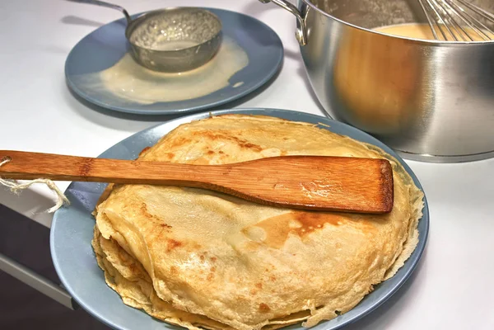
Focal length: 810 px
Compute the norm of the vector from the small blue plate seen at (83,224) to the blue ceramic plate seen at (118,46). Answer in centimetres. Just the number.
31.9

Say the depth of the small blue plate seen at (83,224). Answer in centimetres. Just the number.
58.9

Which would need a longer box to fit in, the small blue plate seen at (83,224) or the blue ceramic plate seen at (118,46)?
small blue plate

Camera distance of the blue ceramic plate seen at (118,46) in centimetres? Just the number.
85.9

